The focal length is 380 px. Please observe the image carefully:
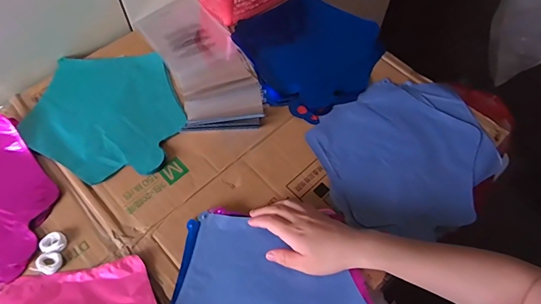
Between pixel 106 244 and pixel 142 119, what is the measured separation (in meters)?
0.191

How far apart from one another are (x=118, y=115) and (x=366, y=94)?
39.1 centimetres

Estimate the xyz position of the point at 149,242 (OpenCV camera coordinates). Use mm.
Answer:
(-154, 115, 484)

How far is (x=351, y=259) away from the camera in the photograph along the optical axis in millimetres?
423

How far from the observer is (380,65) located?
0.655 m

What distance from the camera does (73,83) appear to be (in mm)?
615

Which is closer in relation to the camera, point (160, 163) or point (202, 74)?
point (160, 163)

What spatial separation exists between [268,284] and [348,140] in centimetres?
24.1

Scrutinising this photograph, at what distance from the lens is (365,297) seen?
461mm

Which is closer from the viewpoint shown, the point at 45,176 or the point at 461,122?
the point at 45,176

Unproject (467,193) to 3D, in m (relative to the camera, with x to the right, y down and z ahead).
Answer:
(0.282, 0.059, 0.546)

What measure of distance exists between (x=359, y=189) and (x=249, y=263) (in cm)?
18.5

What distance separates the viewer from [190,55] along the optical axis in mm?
645

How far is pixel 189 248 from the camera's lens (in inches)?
18.85

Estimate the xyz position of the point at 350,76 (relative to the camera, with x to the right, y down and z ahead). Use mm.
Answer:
(132, -125, 633)

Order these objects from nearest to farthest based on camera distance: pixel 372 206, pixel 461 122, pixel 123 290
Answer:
pixel 123 290
pixel 372 206
pixel 461 122

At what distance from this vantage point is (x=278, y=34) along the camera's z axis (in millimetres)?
679

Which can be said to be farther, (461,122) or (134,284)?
(461,122)

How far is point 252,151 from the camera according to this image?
21.72 inches

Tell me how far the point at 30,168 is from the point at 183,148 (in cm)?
21.2

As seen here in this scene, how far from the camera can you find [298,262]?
17.28 inches

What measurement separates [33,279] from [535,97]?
214.4cm

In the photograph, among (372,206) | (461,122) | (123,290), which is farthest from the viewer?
(461,122)
